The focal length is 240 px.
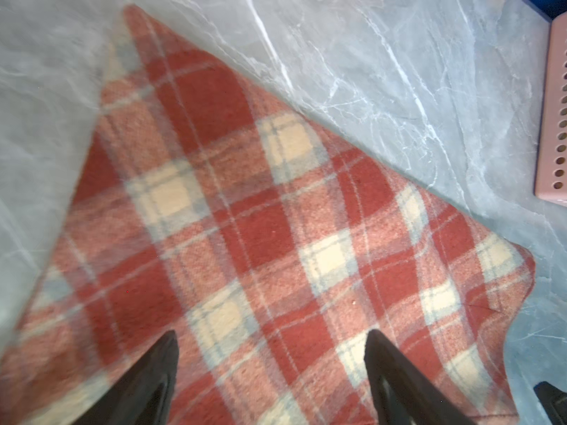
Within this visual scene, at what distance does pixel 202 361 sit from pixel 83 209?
0.414 ft

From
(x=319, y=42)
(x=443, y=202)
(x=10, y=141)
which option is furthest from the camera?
(x=443, y=202)

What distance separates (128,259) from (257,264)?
0.089 m

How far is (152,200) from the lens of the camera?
0.530ft

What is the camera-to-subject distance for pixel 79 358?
5.63 inches

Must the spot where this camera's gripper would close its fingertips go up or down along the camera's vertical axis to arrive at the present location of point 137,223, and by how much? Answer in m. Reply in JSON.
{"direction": "up", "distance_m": 0.042}

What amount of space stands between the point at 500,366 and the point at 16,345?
16.74 inches

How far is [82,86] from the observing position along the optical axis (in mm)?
146

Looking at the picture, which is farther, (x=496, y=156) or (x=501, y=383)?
(x=496, y=156)

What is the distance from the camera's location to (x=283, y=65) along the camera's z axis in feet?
0.646

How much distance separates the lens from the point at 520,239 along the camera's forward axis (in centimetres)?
33.0

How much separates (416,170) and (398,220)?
78 millimetres

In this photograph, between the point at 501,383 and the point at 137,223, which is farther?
the point at 501,383

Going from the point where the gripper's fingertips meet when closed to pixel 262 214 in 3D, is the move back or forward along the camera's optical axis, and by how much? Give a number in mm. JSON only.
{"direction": "forward", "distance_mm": 84}

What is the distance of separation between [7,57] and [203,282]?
17.5 centimetres

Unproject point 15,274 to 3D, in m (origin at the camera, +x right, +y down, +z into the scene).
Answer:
(-0.163, 0.035, 0.138)

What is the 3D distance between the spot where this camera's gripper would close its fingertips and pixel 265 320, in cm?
10.2

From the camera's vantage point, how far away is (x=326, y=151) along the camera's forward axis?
18.6cm

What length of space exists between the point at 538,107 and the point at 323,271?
386mm

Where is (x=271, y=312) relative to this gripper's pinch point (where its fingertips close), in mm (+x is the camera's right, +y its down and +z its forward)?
(-5, 26, 98)

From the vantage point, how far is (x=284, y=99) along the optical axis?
198 mm

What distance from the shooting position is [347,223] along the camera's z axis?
0.195 m

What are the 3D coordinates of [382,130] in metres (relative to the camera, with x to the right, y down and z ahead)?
(0.097, -0.075, 0.238)

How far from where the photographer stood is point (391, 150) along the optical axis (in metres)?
0.243

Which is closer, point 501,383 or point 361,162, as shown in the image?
point 361,162

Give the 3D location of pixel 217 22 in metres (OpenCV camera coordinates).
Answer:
(-0.051, -0.135, 0.176)

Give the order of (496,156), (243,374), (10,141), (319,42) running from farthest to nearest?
1. (496,156)
2. (319,42)
3. (243,374)
4. (10,141)
